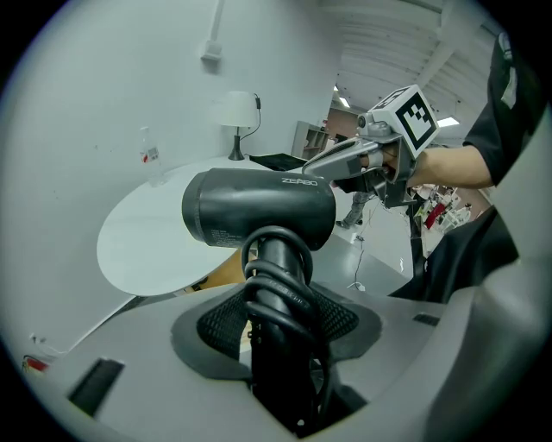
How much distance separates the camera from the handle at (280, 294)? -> 83 millimeters
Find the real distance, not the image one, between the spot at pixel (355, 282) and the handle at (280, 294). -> 1256 millimeters
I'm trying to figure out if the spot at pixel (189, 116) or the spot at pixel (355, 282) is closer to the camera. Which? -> the spot at pixel (189, 116)
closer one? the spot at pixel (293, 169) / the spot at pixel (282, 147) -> the spot at pixel (293, 169)
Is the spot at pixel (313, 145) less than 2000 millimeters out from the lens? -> yes
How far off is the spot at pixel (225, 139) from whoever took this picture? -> 688 millimeters
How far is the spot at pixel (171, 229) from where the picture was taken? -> 284 millimeters
